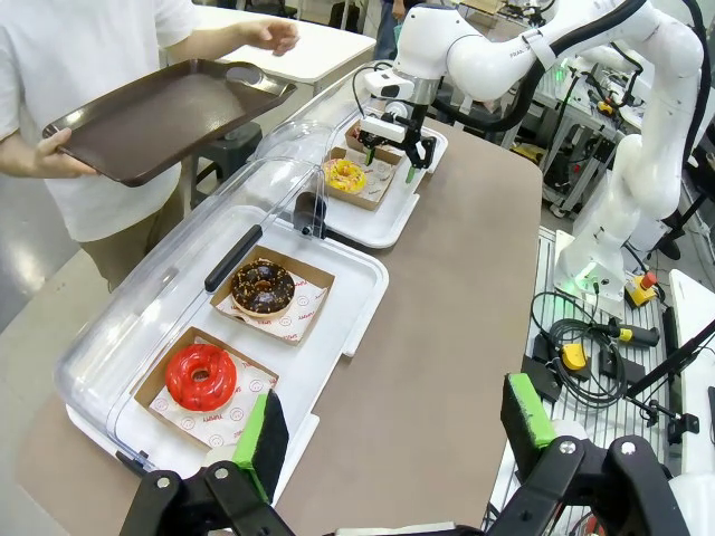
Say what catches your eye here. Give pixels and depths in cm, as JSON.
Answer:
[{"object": "table", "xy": [447, 336], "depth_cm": 62.0}, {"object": "red donut", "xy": [202, 376], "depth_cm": 48.6}]

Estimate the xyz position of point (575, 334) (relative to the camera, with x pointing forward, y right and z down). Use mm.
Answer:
(844, 513, 143)

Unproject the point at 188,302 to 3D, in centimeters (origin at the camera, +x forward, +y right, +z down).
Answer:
(37.9, -16.6, 2.9)

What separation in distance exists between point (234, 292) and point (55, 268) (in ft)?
5.153

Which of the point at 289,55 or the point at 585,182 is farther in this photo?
the point at 585,182

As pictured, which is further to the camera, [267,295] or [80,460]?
[267,295]

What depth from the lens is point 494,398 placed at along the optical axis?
56.4 centimetres

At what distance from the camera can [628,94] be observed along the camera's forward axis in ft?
6.192

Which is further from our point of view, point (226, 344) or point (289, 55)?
point (289, 55)

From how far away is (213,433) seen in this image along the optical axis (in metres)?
0.456

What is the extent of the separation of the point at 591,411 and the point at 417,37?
79.0 centimetres

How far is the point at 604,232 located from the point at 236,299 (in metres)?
0.817

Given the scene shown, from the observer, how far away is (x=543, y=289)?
3.040 ft

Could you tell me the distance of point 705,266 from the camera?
2.476 metres

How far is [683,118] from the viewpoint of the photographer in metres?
0.542

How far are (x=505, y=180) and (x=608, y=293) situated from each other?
1.324ft

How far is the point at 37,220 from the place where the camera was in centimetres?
167.9

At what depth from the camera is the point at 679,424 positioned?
661mm
